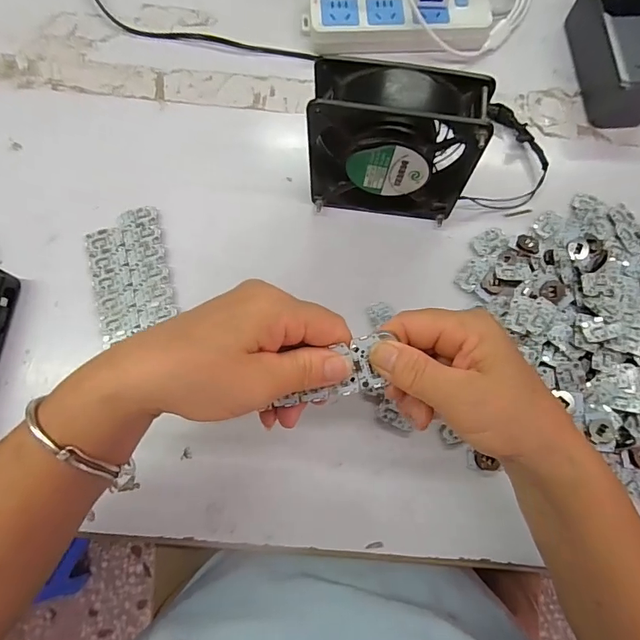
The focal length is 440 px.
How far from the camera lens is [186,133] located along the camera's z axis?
0.413 meters

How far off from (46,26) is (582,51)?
1.679 ft

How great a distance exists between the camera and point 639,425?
31.9 centimetres

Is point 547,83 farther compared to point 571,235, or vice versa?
point 547,83

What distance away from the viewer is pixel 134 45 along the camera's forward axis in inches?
17.30

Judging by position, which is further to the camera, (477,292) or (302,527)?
(477,292)

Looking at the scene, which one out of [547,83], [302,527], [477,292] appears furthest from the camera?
[547,83]

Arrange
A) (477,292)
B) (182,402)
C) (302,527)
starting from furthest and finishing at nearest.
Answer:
1. (477,292)
2. (302,527)
3. (182,402)

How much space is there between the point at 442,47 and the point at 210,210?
262mm

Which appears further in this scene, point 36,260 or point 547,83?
point 547,83

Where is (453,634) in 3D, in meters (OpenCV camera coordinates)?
(0.084, 0.196, 0.263)

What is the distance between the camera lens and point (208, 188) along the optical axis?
15.73 inches

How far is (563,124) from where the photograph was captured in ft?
1.344

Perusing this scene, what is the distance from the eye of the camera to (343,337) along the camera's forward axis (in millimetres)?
242

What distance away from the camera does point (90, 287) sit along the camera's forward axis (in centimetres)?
37.1

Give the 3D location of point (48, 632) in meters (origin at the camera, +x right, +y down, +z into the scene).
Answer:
(-0.596, 0.691, 0.977)

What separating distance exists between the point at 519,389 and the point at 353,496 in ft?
0.547

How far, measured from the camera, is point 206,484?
0.329 metres

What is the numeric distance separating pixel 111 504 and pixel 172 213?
236 millimetres

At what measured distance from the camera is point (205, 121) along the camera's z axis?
1.369 feet

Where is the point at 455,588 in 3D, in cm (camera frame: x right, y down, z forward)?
(10.6, 20.9, 33.0)

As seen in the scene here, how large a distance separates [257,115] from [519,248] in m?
0.266

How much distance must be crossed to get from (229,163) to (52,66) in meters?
0.197
